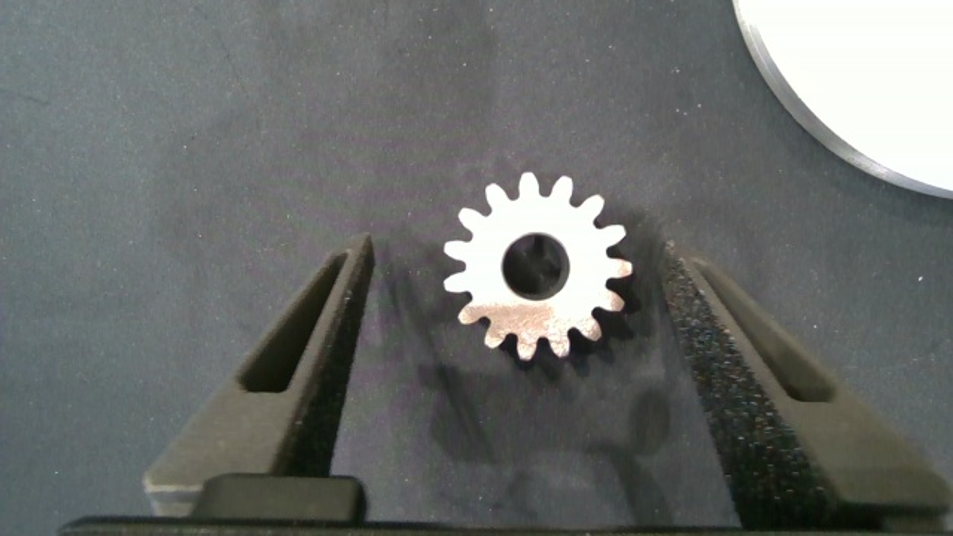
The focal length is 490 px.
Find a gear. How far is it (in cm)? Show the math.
Pixel: (533, 215)
Opposite edges: (466, 266), (630, 266)
Span in the image = 630 - 466 = 164 px
Physical span ≈ 3.7 cm
Depth = focal length × physical span / span in the image = 490 × 3.7 / 164 = 11.1 cm
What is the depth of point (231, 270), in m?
0.140
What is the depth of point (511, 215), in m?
0.109
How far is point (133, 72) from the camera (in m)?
0.139
